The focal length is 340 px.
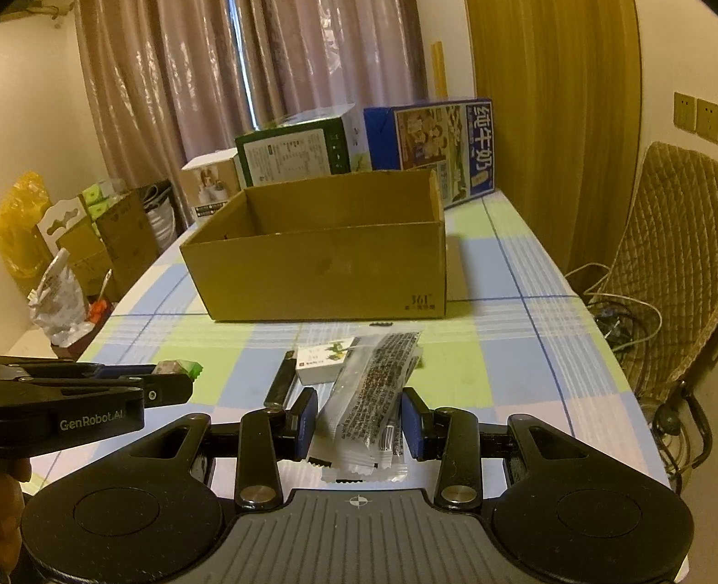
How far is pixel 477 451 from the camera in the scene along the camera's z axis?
0.071 m

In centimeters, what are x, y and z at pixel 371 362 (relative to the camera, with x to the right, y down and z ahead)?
(0.5, 3.0, 14.5)

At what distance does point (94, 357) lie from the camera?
449 millimetres

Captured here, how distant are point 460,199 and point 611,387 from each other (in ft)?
1.689

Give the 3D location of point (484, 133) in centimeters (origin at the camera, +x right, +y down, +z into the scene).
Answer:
(27.1, -34.8, 65.8)

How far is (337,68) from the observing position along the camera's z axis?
4.258 feet

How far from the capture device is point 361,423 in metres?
0.126

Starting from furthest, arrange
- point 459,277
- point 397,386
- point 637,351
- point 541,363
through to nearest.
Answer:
point 637,351, point 459,277, point 541,363, point 397,386

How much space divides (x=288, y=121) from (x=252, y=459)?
651 mm

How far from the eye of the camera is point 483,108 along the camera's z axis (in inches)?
24.74

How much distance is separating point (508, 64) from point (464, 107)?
0.205 metres

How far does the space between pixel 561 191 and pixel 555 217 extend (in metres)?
0.080

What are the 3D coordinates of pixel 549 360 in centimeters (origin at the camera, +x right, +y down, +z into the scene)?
(21.4, 7.4, 33.9)

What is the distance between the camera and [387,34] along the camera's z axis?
1217 millimetres

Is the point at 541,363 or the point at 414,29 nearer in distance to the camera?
the point at 541,363

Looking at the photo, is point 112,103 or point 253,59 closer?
point 253,59

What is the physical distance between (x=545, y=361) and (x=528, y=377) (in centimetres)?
3.4

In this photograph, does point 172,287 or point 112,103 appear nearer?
point 172,287

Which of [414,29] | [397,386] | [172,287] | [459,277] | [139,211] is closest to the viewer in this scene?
[397,386]

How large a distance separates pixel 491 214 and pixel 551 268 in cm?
21.2

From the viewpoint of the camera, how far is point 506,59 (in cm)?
60.9

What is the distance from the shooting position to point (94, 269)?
107.0 centimetres

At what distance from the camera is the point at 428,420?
3.91 inches
